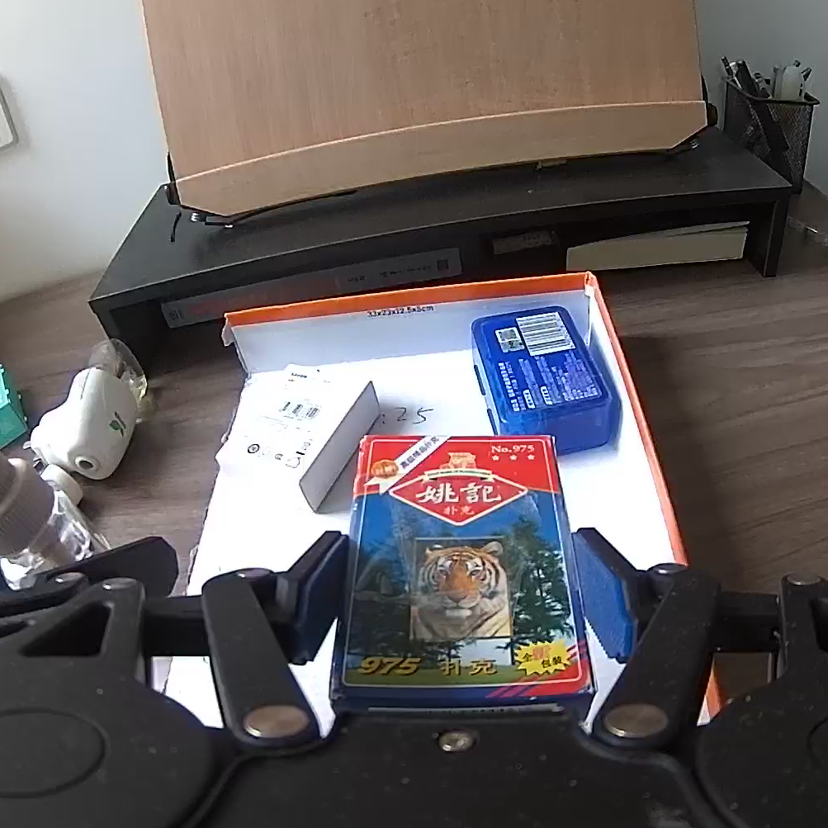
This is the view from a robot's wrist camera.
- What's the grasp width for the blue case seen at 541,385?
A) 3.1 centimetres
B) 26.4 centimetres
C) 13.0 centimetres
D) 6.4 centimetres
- D) 6.4 centimetres
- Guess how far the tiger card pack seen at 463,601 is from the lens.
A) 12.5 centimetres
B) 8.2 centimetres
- A) 12.5 centimetres
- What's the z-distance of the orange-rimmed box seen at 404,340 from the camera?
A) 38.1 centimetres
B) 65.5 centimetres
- A) 38.1 centimetres
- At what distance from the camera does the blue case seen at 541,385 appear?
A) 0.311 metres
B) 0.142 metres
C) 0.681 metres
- A) 0.311 metres
